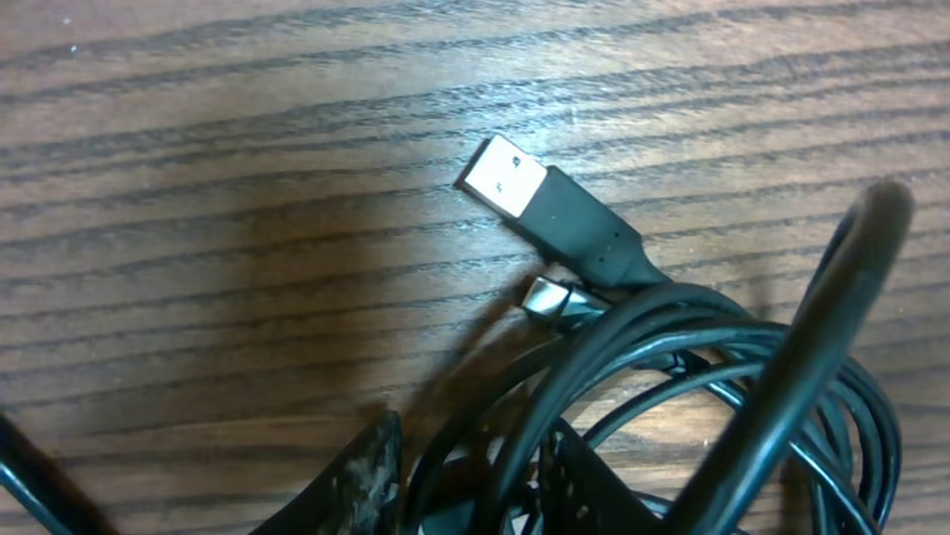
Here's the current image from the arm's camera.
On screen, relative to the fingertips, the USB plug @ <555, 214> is higher.
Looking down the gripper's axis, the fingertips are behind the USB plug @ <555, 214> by 0.9 in.
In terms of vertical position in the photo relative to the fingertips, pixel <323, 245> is further up.
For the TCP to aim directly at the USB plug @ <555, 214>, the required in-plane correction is 0.7 in right and 1.5 in up.
